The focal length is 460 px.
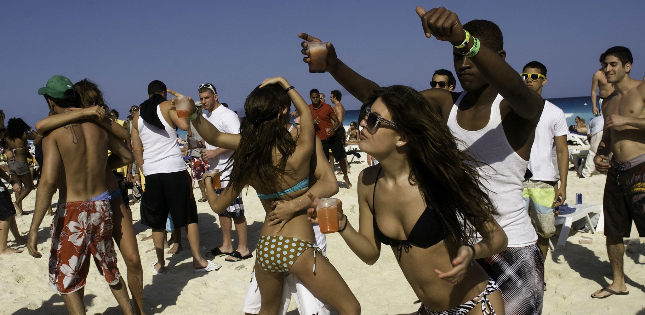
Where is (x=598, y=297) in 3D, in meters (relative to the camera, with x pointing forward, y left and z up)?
(4.46, -2.70, -1.37)

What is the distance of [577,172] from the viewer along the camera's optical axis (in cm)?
1044

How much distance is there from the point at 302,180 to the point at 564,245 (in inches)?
175

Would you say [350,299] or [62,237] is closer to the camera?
[350,299]

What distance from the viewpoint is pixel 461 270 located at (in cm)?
176

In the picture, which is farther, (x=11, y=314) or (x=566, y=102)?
(x=566, y=102)

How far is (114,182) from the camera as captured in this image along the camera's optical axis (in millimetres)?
4008

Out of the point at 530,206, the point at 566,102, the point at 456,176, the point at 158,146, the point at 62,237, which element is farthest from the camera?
the point at 566,102

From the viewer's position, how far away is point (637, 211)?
4.15 metres

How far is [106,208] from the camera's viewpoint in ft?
12.4

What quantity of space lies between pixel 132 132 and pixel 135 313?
218 centimetres

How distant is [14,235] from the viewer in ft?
22.6

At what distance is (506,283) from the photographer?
2.28 metres

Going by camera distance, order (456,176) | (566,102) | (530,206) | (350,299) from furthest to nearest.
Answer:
(566,102) → (530,206) → (350,299) → (456,176)

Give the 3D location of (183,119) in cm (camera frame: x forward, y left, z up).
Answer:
(400, 122, 33)

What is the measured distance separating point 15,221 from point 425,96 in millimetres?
6998

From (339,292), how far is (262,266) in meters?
0.51

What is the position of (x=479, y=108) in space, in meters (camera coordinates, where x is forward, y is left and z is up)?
(2.33, -0.80, 0.25)

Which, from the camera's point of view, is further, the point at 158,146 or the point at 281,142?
the point at 158,146

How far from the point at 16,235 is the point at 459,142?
7131 millimetres

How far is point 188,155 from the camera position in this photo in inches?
611

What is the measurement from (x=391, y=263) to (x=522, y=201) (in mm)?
3440

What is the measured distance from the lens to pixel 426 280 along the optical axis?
2.15 meters
